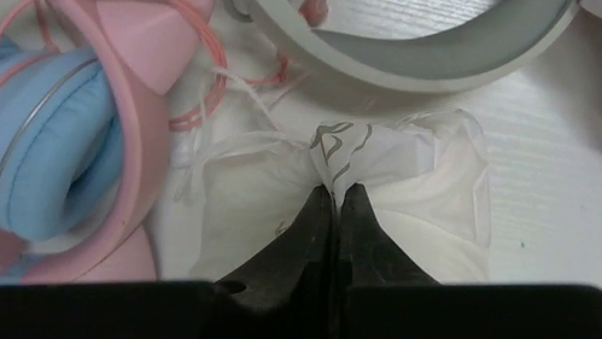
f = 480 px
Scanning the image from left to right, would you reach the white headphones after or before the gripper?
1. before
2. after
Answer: 2.
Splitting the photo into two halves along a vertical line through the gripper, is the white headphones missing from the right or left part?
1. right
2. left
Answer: 2.
